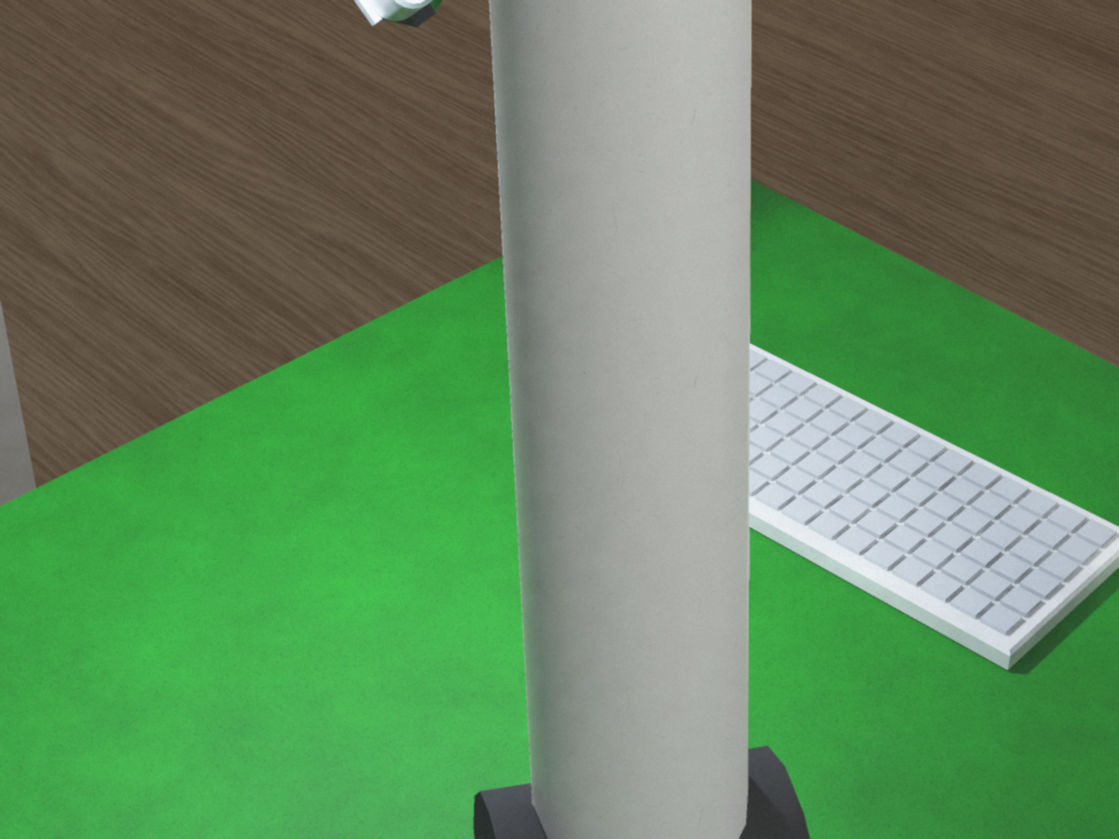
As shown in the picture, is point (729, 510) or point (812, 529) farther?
point (812, 529)

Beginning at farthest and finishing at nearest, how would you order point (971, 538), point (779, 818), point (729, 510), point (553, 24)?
1. point (971, 538)
2. point (779, 818)
3. point (729, 510)
4. point (553, 24)

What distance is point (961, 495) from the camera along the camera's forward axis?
1.222m

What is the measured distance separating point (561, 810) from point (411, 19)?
47.4cm

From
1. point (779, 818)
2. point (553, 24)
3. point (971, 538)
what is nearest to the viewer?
point (553, 24)

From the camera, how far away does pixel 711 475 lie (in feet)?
2.202

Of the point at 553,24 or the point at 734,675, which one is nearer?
the point at 553,24

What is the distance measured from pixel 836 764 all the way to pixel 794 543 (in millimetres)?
162

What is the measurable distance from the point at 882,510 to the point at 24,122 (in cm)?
258.1

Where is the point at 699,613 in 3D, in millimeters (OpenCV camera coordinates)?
(45, 62, 691)

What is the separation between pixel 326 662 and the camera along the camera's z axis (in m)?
1.139

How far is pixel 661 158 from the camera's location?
2.017 feet

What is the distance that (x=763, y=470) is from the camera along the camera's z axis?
1.241 meters

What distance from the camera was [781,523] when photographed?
1.208m

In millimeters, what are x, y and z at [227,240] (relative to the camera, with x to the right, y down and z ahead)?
(-496, -267, 3220)

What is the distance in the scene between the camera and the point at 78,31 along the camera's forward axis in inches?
148.18

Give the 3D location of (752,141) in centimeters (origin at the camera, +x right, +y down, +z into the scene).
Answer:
(31.1, -44.7, 345.6)

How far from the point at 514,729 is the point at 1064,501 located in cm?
35.2

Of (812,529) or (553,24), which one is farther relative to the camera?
(812,529)

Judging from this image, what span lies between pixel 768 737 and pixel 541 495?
45.0 cm

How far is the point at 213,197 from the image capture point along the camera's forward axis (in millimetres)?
3320

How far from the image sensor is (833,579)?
1.191 meters

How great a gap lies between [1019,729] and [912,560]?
0.120 metres
